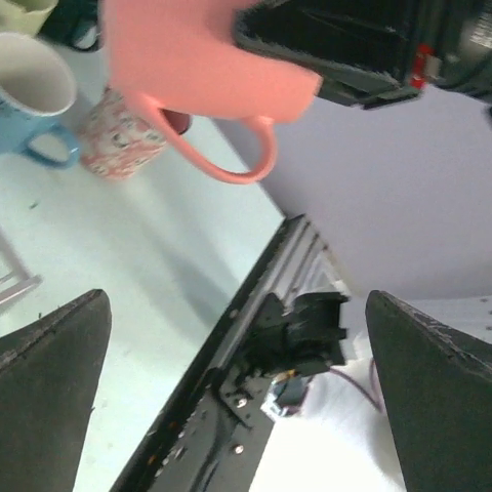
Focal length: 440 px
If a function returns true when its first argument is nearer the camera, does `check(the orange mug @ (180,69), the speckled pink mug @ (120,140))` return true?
yes
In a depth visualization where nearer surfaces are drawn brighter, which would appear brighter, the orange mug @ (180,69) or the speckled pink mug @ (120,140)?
the orange mug
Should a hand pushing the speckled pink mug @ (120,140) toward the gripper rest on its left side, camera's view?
yes
